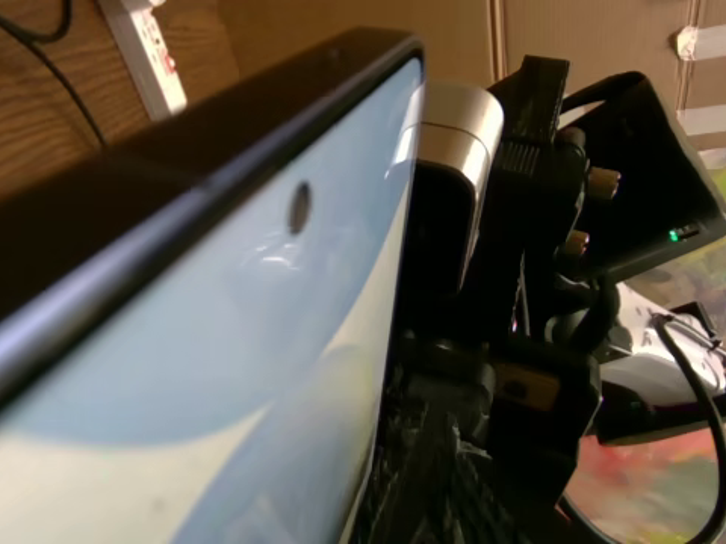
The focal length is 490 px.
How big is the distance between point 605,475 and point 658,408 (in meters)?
1.363

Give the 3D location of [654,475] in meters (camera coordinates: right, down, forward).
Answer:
(0.900, 0.631, 1.557)

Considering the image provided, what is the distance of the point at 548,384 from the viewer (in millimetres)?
135

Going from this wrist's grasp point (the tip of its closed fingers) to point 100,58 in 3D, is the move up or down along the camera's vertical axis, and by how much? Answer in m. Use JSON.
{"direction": "up", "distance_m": 0.219}

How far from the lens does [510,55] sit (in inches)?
33.13

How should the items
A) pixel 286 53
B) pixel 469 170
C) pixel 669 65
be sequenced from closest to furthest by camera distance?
pixel 469 170 → pixel 286 53 → pixel 669 65

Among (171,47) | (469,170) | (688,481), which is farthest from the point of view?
(688,481)

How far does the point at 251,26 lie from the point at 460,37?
1.121 ft

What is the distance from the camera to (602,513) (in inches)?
65.16

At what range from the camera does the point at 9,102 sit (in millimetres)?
299

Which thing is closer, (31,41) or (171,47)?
(31,41)

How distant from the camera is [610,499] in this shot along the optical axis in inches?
63.79

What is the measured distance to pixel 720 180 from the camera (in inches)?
39.50

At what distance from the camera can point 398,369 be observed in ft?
0.439

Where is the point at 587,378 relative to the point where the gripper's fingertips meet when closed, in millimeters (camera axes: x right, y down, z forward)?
(66, -5, 39)

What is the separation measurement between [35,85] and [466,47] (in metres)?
0.688

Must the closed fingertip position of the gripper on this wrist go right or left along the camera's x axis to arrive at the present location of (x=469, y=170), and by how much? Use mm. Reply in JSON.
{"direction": "right", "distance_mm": 26}

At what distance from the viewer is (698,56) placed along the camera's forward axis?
2.853ft

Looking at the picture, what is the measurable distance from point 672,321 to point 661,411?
0.086 meters

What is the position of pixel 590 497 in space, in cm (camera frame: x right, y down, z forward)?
(73.4, 73.1, 161.5)

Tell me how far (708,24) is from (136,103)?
91.7 centimetres

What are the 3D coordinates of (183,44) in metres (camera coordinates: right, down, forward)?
(-0.222, -0.282, 0.595)

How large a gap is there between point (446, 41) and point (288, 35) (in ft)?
0.858

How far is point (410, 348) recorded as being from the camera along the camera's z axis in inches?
5.43

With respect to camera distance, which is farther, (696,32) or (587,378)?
(696,32)

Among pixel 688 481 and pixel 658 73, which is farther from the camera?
pixel 688 481

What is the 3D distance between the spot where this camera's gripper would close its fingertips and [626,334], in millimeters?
248
